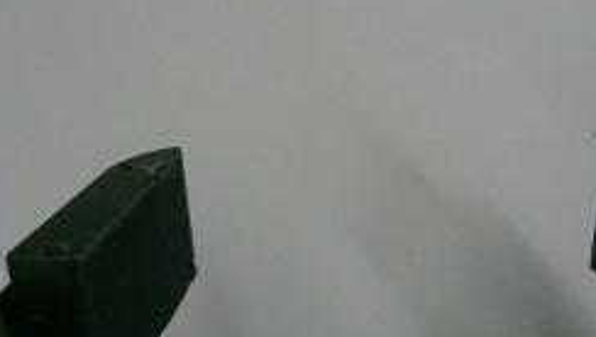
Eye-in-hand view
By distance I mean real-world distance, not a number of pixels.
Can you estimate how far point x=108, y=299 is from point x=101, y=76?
about 6.1 inches
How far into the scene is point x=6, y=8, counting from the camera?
about 10.0 inches
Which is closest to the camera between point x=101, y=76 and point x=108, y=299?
point x=108, y=299
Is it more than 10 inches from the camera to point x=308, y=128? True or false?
false
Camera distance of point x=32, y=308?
about 2.8 inches
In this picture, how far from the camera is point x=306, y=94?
about 6.9 inches
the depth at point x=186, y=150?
about 7.1 inches
